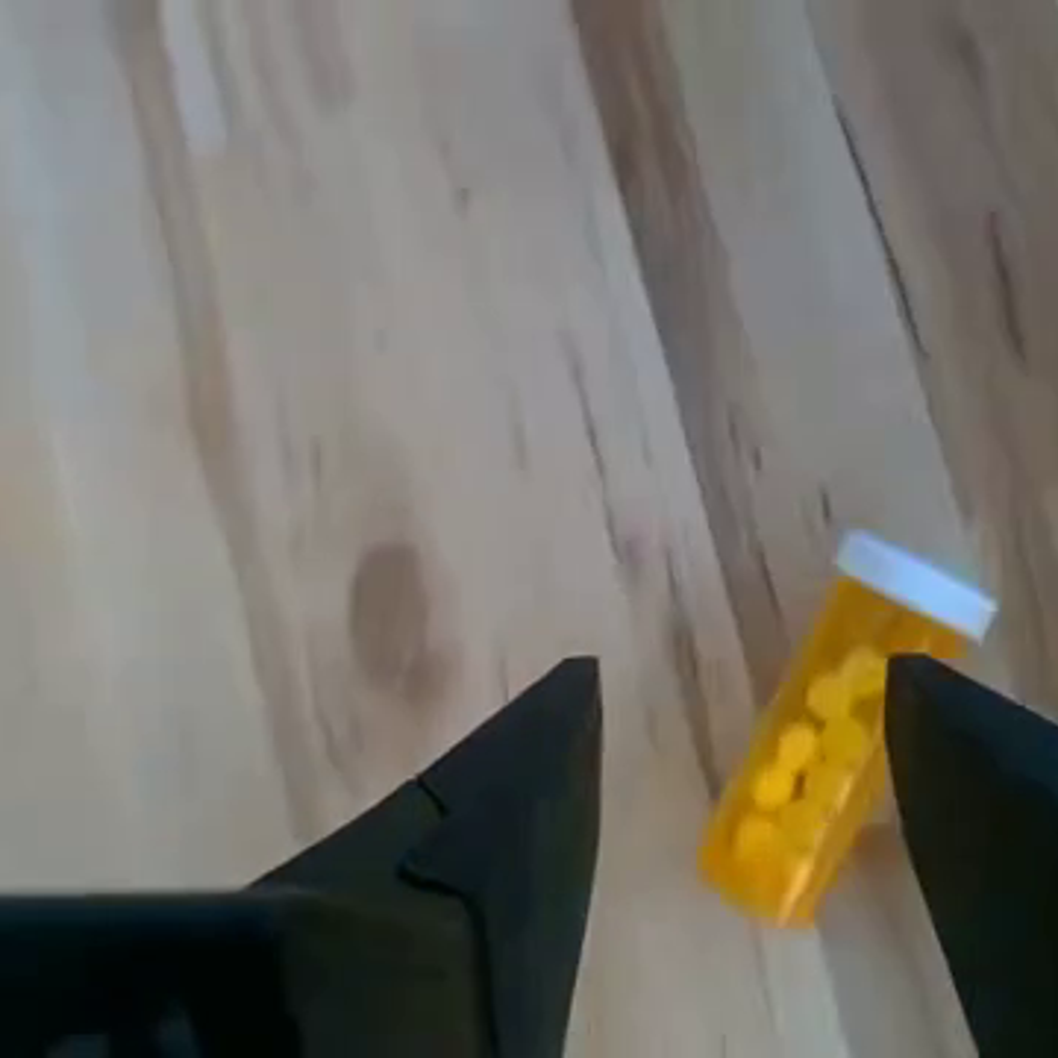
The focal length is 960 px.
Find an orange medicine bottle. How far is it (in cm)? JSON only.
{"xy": [841, 733], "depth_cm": 15.6}
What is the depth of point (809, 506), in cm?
17.4
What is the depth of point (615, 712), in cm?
17.7
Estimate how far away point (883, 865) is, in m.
0.167
